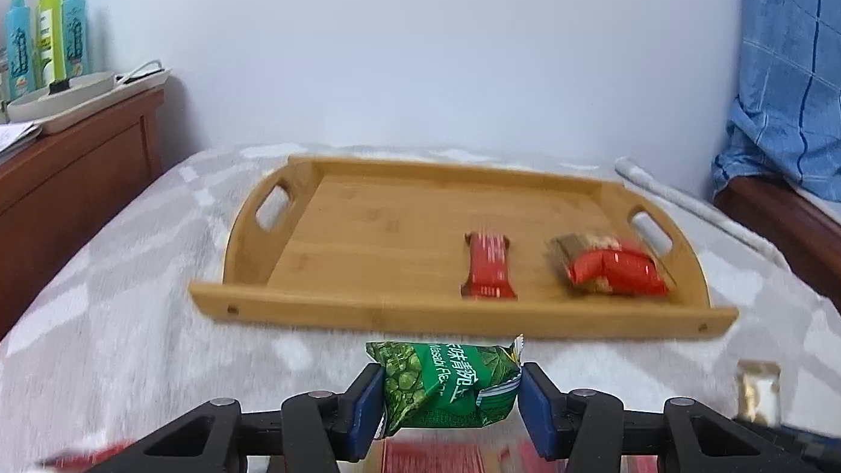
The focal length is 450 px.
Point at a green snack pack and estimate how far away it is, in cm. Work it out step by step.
Position in the image: (439, 384)
Edges: (444, 342), (449, 428)
Size in the image = sqrt((449 - 444)**2 + (428 - 342)**2) = 86 px
Real size ~ 2.8 cm
Depth = focal length * real size / size in the image = 450 * 2.8 / 86 = 14.7 cm
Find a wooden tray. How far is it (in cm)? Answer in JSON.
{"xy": [365, 247], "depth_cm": 34.5}
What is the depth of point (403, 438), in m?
0.212
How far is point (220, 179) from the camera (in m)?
0.480
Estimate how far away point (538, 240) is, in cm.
38.5
